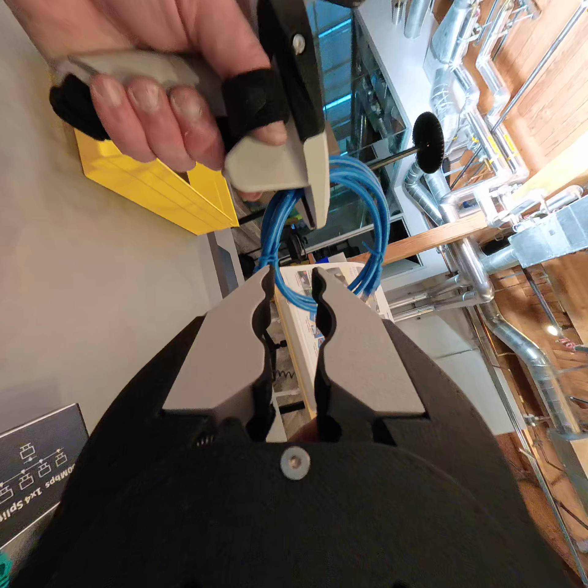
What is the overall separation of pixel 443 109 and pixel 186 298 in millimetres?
3525

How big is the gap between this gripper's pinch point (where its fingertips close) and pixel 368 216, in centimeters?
522.1

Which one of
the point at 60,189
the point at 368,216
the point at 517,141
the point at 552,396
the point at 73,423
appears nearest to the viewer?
the point at 73,423

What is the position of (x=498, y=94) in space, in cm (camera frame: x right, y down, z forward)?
(200.5, -195.7, 242.0)

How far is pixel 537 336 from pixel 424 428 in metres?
4.829

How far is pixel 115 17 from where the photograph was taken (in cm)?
10.7

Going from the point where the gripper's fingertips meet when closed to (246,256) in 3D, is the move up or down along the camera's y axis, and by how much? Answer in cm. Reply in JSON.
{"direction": "up", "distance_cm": 42.4}

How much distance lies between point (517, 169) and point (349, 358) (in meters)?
3.494

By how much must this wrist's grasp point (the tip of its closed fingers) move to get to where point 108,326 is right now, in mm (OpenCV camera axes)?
(-220, 53, 140)

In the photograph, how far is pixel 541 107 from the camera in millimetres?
2466

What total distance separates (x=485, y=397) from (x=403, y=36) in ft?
17.615

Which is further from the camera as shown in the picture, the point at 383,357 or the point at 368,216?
the point at 368,216

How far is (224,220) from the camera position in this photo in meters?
0.531

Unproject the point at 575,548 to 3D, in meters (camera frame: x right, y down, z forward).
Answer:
(4.162, 3.754, 3.646)

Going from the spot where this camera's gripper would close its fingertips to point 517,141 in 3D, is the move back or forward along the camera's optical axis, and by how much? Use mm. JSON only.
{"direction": "forward", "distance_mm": 2642}

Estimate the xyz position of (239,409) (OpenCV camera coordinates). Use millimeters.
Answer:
(-15, 32, 67)

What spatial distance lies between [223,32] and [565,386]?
202.31 inches

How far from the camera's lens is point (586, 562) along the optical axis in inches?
138.08

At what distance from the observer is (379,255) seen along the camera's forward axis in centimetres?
19.8

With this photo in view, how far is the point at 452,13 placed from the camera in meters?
2.377

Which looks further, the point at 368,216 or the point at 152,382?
the point at 368,216

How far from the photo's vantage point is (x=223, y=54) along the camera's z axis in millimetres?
111

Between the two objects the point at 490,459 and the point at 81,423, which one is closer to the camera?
the point at 490,459

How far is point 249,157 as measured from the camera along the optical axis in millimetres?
138

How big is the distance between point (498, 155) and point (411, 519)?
3.447m

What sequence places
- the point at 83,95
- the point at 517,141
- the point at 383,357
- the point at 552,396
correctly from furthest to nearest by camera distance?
the point at 517,141 → the point at 552,396 → the point at 83,95 → the point at 383,357

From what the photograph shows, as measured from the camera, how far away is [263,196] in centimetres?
397.4
